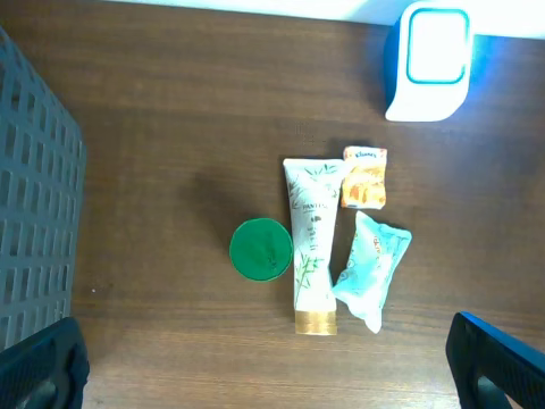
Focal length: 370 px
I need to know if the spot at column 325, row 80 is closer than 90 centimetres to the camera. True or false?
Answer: True.
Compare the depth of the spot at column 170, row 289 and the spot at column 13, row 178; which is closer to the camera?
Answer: The spot at column 13, row 178.
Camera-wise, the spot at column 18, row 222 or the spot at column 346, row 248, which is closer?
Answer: The spot at column 18, row 222.
